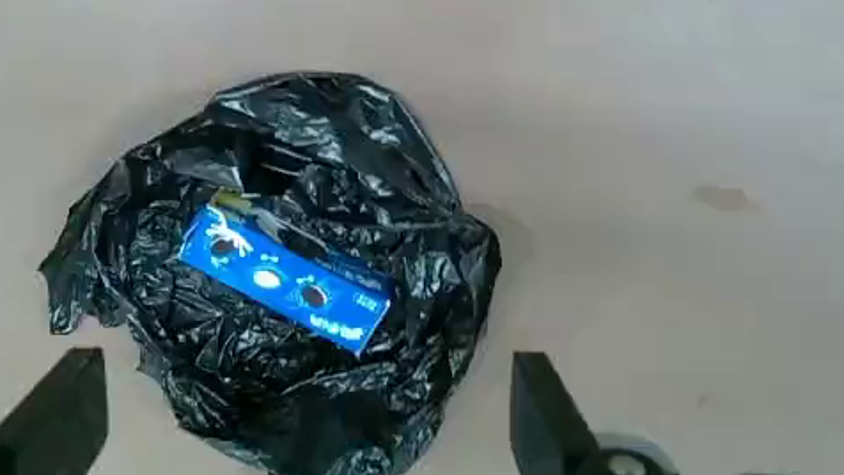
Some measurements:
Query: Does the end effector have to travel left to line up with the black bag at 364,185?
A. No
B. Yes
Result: A. No
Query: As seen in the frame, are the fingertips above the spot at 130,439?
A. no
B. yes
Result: B. yes
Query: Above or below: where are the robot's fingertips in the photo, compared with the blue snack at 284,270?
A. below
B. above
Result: A. below
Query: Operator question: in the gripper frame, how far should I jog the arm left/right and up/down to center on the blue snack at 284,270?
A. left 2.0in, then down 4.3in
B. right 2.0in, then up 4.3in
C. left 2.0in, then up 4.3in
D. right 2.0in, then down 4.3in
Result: A. left 2.0in, then down 4.3in
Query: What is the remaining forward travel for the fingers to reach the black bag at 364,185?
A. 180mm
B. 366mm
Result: B. 366mm
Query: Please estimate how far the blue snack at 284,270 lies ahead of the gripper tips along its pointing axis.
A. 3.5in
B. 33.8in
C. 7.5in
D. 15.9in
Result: D. 15.9in
